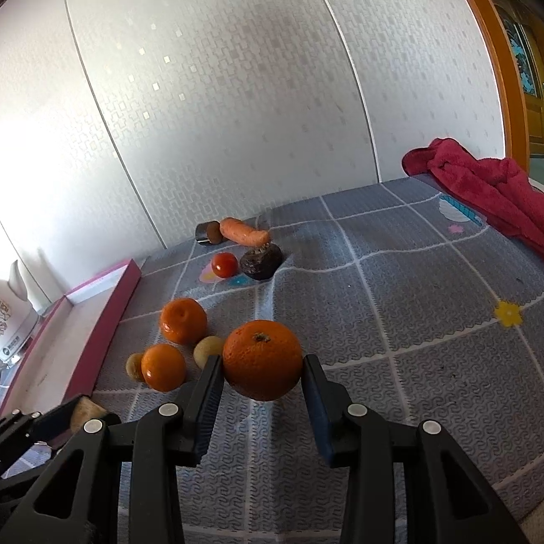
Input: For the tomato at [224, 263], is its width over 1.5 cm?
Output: yep
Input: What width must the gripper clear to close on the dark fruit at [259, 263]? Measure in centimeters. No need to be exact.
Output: 4 cm
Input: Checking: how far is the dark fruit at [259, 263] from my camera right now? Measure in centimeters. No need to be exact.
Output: 25 cm
